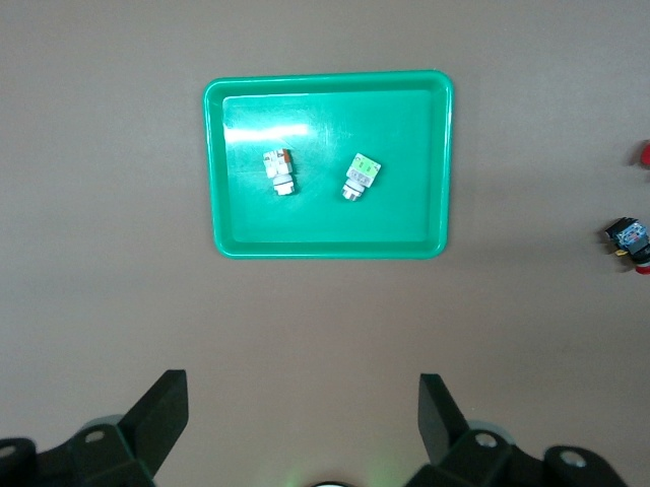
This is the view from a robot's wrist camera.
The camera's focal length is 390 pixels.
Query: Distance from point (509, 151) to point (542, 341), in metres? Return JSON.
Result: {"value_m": 0.298}
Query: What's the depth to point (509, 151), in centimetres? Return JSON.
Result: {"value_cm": 54.7}
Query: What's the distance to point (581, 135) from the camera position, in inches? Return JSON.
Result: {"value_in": 21.1}
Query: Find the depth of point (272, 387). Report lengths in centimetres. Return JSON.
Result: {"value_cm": 66.1}
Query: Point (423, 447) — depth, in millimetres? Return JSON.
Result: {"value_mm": 668}
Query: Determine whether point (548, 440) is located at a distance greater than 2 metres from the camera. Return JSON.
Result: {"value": false}
